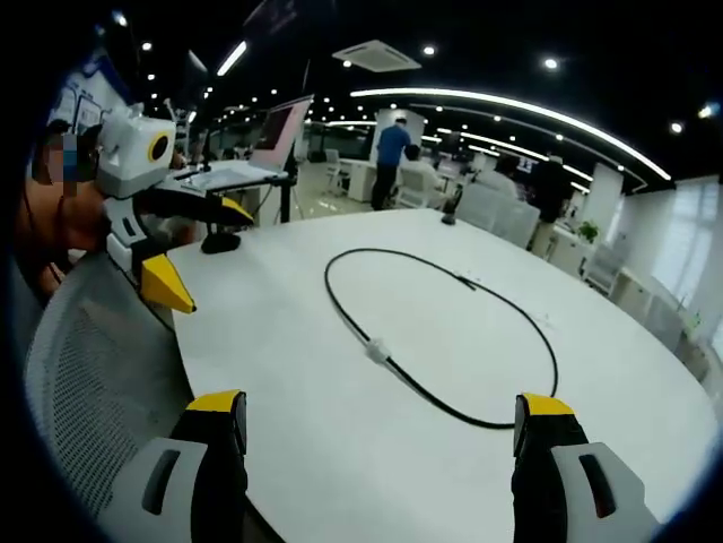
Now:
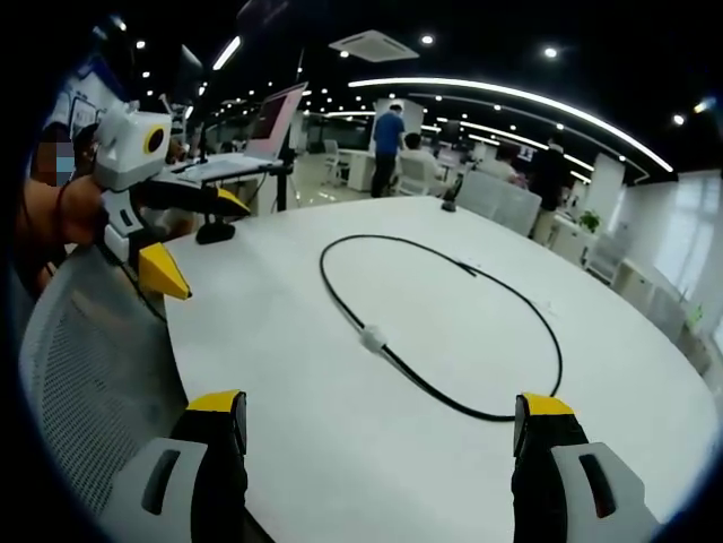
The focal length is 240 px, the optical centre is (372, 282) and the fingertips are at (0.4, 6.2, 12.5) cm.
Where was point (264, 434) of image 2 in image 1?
[268, 439]
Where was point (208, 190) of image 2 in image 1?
[212, 199]
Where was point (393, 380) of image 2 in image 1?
[396, 390]
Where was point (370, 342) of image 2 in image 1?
[375, 354]
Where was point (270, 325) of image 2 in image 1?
[277, 336]
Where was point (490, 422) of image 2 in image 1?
[491, 430]
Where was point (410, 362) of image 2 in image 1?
[413, 373]
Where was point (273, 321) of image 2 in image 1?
[281, 333]
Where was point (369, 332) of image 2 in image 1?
[374, 344]
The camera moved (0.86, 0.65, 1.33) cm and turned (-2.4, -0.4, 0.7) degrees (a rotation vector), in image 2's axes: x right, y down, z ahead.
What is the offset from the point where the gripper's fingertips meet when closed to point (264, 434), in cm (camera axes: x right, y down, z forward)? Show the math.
Same point in image 1: (268, 439)
Lens distortion: too large to triangulate
Estimated depth ≈ 17.0 cm
Right of the camera ≈ -9.8 cm
Down from the camera ≈ 13.9 cm
Offset = (right, down, depth) - fingertips = (-9.8, 13.9, 17.0) - (0.4, 6.2, 12.5) = (-10.2, 7.7, 4.5) cm
Between the fingers? no
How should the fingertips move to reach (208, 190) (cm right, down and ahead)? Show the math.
Same point in image 1: (212, 199)
Lens distortion: too large to triangulate
Estimated depth ≈ 21.1 cm
Right of the camera ≈ -18.7 cm
Down from the camera ≈ -10.4 cm
Offset = (right, down, depth) - fingertips = (-18.7, -10.4, 21.1) - (0.4, 6.2, 12.5) = (-19.1, -16.6, 8.6) cm
Between the fingers? no
